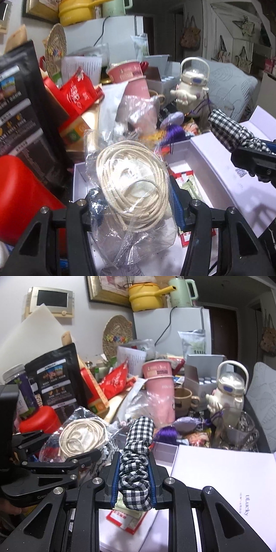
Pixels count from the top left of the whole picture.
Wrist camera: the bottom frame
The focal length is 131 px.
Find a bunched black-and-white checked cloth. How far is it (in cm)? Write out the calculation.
Location: (138, 452)
Opposite edges: (120, 463), (147, 464)
Size in the image = sqrt((147 - 120)**2 + (464 - 463)**2) = 27 px
Real size ~ 2.2 cm
Distance = focal length * real size / size in the image = 131 * 2.2 / 27 = 10.7 cm
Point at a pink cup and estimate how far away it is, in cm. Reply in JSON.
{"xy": [161, 390], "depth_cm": 31.3}
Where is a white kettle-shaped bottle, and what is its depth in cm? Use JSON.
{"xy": [229, 390], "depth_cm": 25.2}
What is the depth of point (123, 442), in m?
0.289
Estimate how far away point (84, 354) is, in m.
0.549
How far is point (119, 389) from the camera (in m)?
0.370
